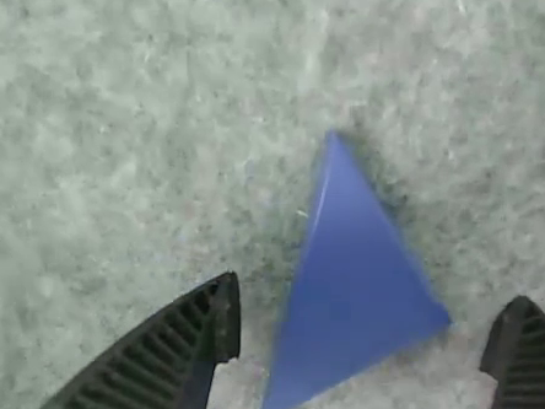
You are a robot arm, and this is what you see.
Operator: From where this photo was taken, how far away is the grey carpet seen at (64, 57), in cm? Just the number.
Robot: 11.5
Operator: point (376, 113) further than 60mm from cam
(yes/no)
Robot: Yes
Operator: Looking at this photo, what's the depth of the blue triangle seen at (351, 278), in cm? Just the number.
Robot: 11.3
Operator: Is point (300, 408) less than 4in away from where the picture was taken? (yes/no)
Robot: No
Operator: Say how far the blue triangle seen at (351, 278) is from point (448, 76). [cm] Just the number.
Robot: 4.6
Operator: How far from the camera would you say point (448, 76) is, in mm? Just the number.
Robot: 113
